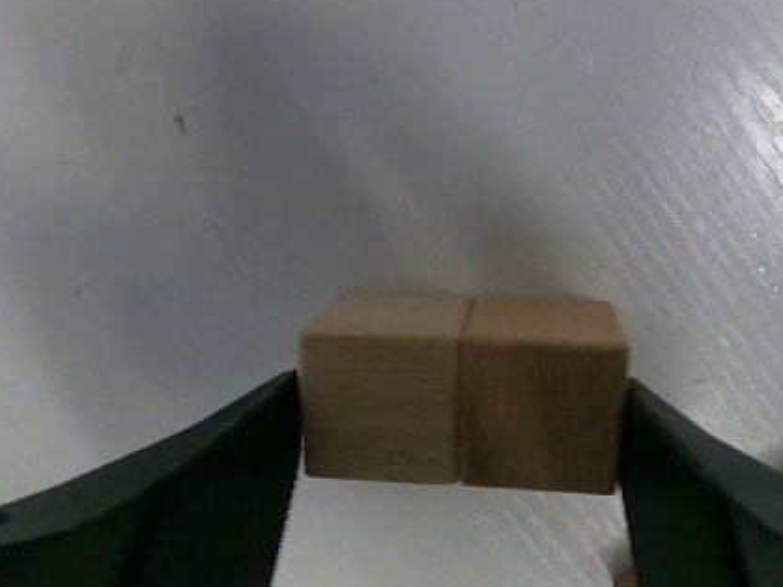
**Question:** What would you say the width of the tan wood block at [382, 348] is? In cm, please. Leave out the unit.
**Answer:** 2.8

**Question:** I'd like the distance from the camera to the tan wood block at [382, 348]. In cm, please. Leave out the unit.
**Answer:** 13.1

